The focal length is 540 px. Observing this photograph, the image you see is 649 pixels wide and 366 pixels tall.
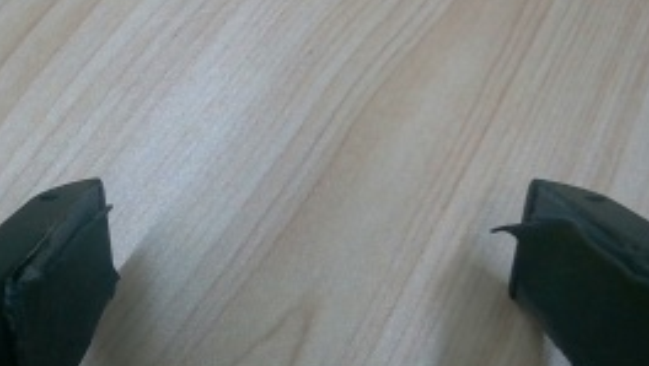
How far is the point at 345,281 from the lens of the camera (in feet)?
0.337

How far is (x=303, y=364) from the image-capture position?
0.309 ft

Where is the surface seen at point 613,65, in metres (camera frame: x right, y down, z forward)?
(0.068, -0.028, 0.135)

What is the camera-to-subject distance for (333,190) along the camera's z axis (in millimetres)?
112

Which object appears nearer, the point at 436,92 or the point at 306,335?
the point at 306,335

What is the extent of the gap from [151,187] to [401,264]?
2.09 inches

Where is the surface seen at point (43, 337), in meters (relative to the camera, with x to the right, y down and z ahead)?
(-0.037, 0.020, 0.065)

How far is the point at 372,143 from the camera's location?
11.8 centimetres

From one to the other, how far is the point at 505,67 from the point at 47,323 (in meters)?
0.112

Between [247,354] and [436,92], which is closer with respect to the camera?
[247,354]

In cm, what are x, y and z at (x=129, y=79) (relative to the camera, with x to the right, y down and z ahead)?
(-4.5, -2.4, 12.1)

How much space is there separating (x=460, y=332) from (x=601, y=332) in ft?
0.097

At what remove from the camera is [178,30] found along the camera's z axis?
13.0 centimetres

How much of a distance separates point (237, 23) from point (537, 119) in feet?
0.241

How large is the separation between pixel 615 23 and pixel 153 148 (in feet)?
0.383

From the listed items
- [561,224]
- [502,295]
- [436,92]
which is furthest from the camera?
[436,92]

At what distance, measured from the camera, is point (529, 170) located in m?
0.119

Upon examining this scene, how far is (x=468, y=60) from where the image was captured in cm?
13.2

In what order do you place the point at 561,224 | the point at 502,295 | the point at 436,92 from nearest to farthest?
the point at 561,224, the point at 502,295, the point at 436,92

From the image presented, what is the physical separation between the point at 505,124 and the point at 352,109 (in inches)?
1.34

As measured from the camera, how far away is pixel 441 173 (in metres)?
0.116

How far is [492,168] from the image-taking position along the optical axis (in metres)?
0.118

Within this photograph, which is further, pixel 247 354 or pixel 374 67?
pixel 374 67
